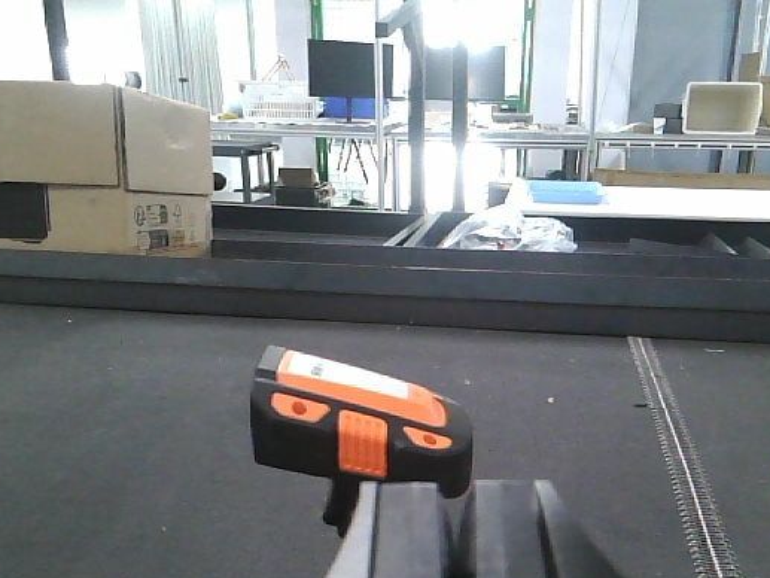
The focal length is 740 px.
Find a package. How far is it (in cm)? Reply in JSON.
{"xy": [97, 170], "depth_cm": 98.8}
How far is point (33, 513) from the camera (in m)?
0.547
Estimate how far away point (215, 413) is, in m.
0.710
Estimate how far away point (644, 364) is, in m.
0.836
